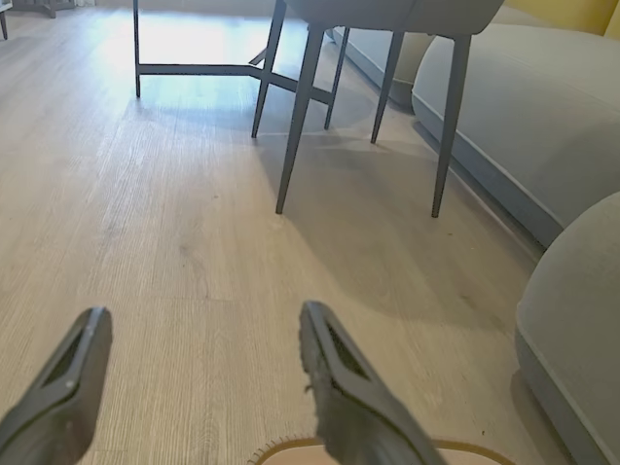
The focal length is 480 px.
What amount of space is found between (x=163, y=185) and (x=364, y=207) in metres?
0.51

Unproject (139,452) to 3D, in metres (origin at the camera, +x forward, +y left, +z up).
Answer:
(0.569, 0.218, -0.286)

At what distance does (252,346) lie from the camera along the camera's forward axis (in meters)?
0.76

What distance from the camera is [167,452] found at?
578 millimetres

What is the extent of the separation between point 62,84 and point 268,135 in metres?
0.89

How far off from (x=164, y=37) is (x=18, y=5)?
1.14 metres

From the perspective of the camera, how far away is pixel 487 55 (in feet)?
4.60

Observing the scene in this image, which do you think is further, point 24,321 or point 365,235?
point 365,235

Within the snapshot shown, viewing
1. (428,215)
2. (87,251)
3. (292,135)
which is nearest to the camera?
(87,251)

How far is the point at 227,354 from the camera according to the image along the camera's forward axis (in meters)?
0.74

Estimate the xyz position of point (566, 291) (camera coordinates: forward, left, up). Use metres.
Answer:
(0.654, -0.316, -0.075)

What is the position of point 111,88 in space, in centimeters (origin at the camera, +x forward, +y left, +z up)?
(175.6, 76.8, 56.8)

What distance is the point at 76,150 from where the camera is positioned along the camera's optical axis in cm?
127.5

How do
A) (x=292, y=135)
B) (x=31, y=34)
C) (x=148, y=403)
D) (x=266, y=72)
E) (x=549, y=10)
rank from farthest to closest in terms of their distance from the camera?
1. (x=31, y=34)
2. (x=549, y=10)
3. (x=266, y=72)
4. (x=292, y=135)
5. (x=148, y=403)

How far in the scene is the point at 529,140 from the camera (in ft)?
3.89

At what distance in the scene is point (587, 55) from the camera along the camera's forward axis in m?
1.27

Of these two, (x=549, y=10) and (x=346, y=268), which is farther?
(x=549, y=10)

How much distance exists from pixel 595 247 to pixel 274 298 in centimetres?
48.1

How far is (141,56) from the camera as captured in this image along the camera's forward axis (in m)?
2.12

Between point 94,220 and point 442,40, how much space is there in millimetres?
1257

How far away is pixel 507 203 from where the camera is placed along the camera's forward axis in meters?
1.23

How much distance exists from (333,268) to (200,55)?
1.67 metres

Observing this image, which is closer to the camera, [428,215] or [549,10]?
[428,215]
